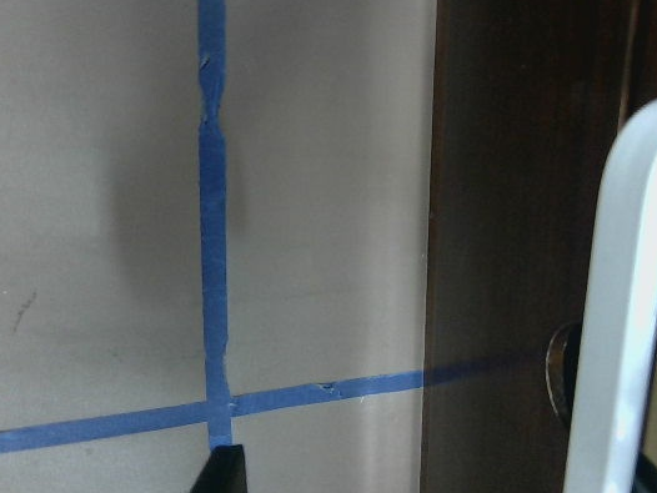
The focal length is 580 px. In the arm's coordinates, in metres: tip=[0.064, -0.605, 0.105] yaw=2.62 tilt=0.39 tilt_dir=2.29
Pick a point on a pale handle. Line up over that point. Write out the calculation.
Pale handle: pixel (632, 321)
Where the gripper would land: (311, 320)
Offset right in the image ~ 0.028 m
Offset up in the image ~ 0.050 m
Image right, in the arm's axes = (cos(yaw), sin(yaw)) = (cos(2.62), sin(2.62)) = (-0.867, 0.498)
Image up, in the arm's axes = (-sin(yaw), cos(yaw)) = (-0.498, -0.867)
Move = offset right * image right + offset up * image up = 0.028 * (-0.867, 0.498) + 0.050 * (-0.498, -0.867) = (-0.049, -0.029) m
Target = tip + move = (0.064, -0.605) + (-0.049, -0.029) = (0.015, -0.634) m
Distance to move = sqrt((-0.049)**2 + (-0.029)**2) = 0.057 m
Lined up already (within 0.02 m)? 0.057 >= 0.02, so no
